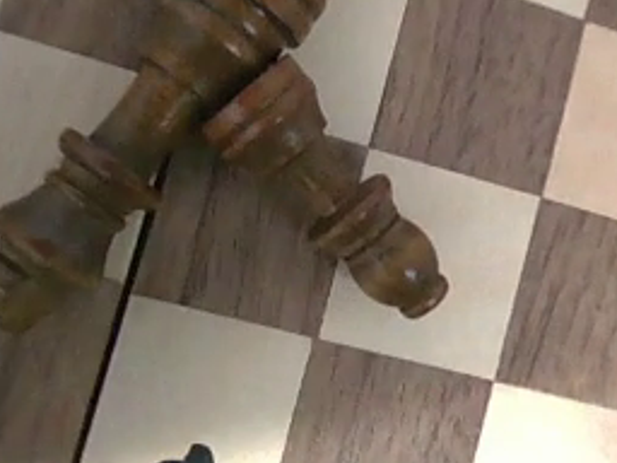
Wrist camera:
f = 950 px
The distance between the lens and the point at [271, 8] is 0.128 m.
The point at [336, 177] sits 0.136 m from the camera.
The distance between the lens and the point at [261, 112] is 0.130 m.
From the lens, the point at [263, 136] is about 0.131 m away.
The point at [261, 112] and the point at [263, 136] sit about 0.003 m from each other.
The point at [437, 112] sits 0.149 m from the camera.
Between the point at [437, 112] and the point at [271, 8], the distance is 0.035 m.
